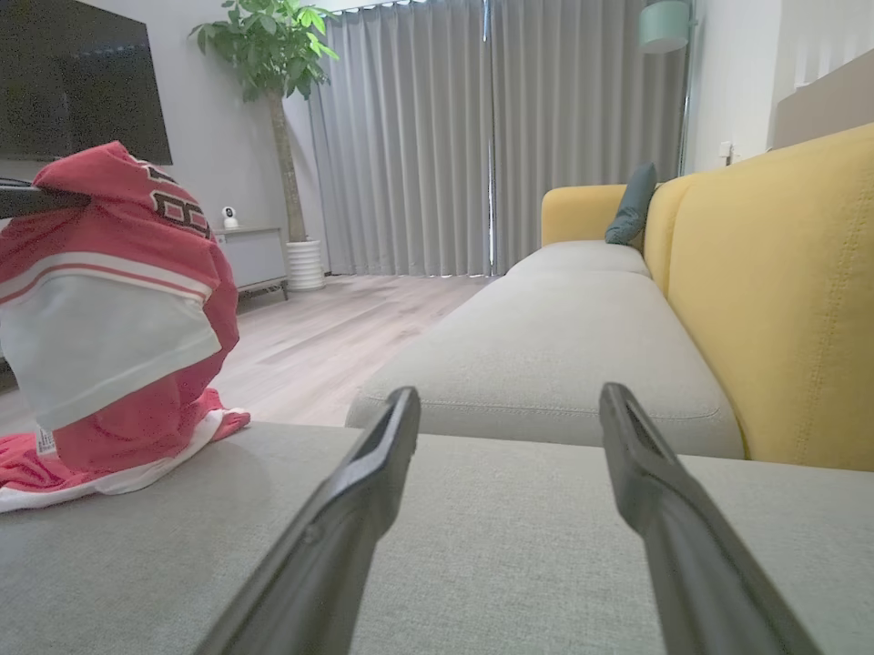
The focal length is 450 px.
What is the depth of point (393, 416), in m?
0.099
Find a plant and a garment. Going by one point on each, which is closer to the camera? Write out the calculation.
Plant: pixel (270, 55), depth ≈ 286.8 cm
Garment: pixel (106, 317), depth ≈ 31.3 cm
Depths: 31.3 < 286.8
Answer: garment
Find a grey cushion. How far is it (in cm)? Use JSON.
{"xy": [503, 547], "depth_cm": 28.5}
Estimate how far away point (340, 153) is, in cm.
383.1
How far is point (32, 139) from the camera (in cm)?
181.8
